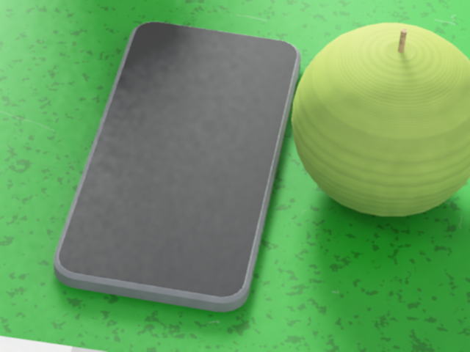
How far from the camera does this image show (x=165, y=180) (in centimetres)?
68.0

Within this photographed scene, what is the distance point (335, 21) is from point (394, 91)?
14.2 cm

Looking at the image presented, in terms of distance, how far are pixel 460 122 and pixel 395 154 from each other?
0.029m

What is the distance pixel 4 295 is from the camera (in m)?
0.643

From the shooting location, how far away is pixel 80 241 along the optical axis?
2.144ft

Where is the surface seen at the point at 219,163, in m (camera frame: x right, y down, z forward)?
(-0.006, -0.005, 0.689)

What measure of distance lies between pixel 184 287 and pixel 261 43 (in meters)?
0.149

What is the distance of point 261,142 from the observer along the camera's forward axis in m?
0.698

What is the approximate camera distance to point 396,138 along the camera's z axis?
0.633m

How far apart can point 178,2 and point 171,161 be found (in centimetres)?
11.4

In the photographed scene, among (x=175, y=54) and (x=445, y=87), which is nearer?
(x=445, y=87)

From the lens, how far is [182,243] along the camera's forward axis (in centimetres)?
65.6

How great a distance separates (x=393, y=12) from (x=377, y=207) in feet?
0.499

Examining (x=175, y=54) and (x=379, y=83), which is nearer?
(x=379, y=83)

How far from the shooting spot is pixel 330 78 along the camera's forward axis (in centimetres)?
64.6

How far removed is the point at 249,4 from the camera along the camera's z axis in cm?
77.6

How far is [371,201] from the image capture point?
651mm

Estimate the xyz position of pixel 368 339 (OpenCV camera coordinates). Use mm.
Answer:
(50, 62, 636)

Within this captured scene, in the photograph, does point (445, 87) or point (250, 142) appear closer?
point (445, 87)

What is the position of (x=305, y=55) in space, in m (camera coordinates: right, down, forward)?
(0.031, -0.054, 0.752)

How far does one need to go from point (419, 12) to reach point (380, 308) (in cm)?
18.4
